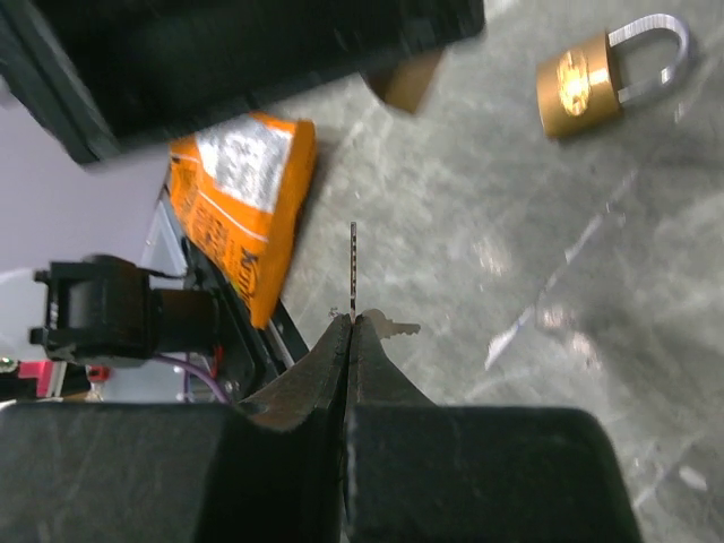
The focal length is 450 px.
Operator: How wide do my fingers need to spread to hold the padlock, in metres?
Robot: 0.031 m.
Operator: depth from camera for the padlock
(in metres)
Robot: 0.184 m.
